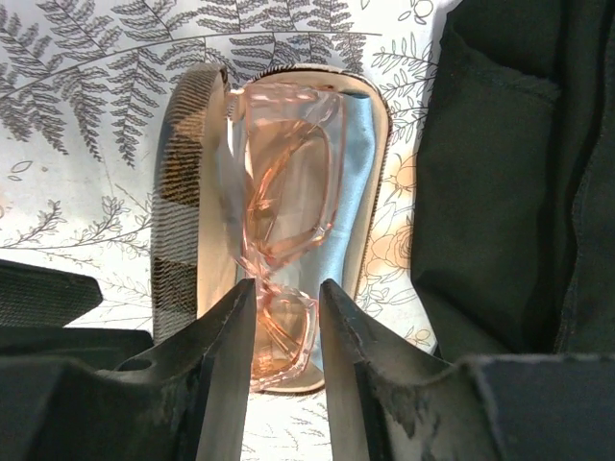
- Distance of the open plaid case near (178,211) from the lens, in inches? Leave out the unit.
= 4.2
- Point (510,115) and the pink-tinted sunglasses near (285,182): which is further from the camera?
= point (510,115)
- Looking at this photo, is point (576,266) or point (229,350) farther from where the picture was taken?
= point (576,266)
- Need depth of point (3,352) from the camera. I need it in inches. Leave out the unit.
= 3.4
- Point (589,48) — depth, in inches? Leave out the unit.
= 6.1
